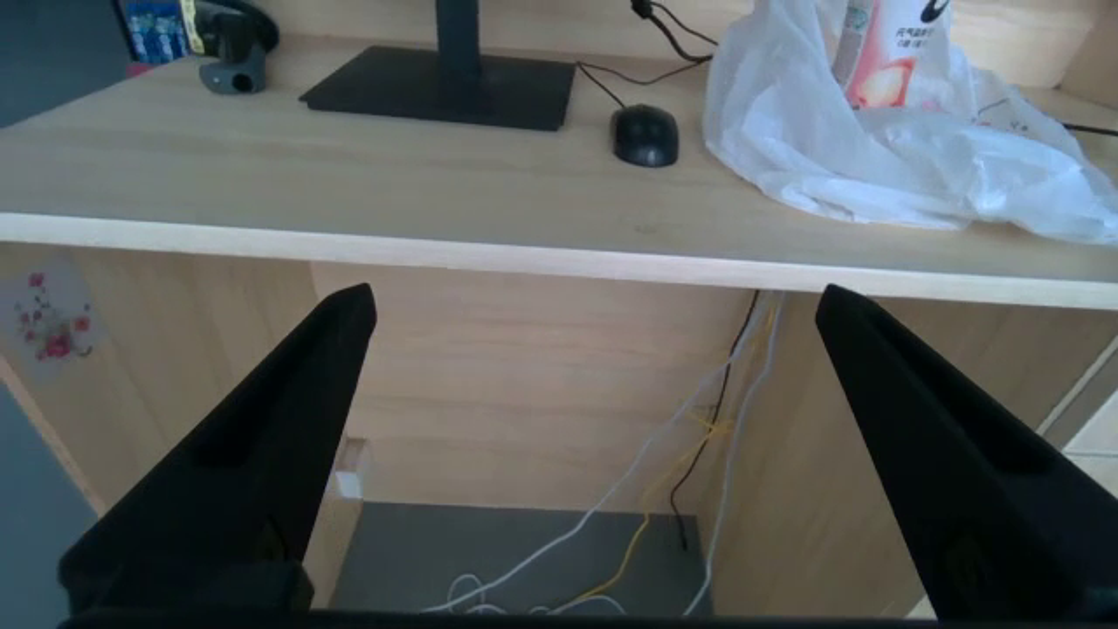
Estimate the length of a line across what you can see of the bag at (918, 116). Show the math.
Real size ≈ 29.9 cm
Opposite edges: (706, 97), (1064, 129)
Size in the image = √((1064 − 706)² + (129 − 97)²) = 359 px
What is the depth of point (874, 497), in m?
0.661
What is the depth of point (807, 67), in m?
0.424
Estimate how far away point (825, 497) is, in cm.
76.5
